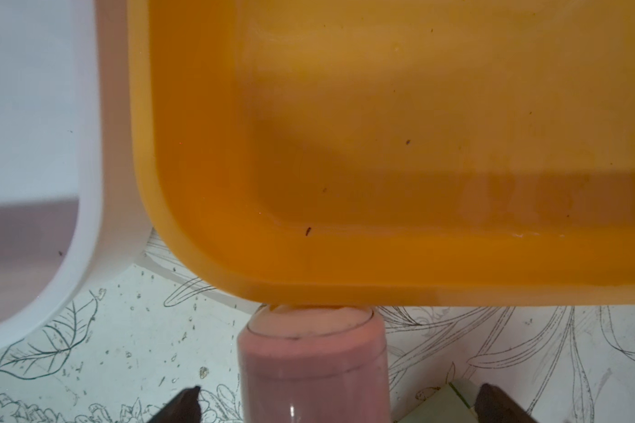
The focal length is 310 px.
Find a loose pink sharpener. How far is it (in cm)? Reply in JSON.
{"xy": [316, 413], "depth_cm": 9.6}
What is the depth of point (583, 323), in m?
0.194
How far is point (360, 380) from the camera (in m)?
0.099
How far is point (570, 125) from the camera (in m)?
0.188
